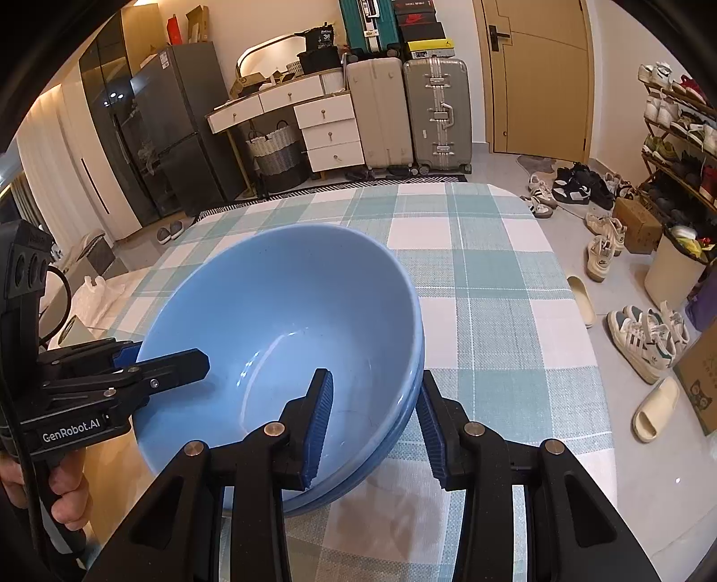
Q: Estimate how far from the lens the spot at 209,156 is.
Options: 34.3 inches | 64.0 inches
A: 64.0 inches
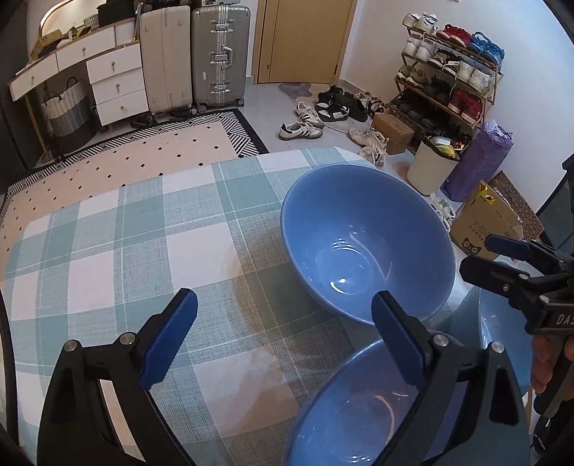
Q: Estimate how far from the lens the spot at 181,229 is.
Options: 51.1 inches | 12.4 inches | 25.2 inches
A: 12.4 inches
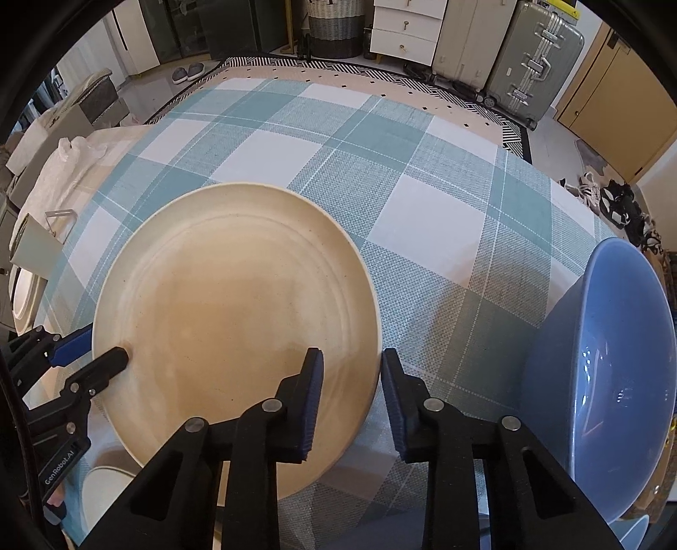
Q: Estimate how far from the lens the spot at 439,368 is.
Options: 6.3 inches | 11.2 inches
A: 6.3 inches
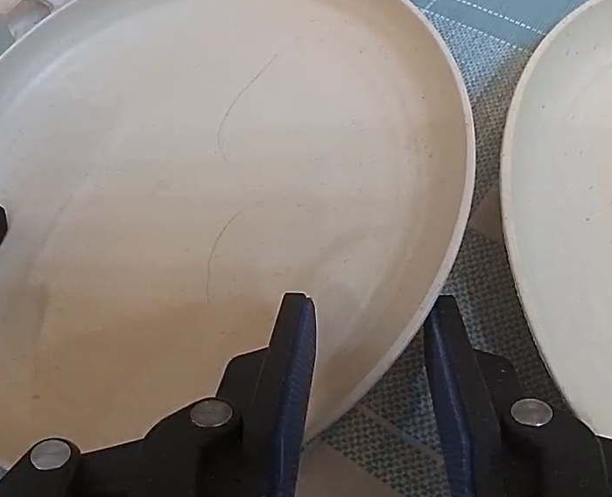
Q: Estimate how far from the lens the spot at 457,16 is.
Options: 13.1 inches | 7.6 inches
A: 7.6 inches
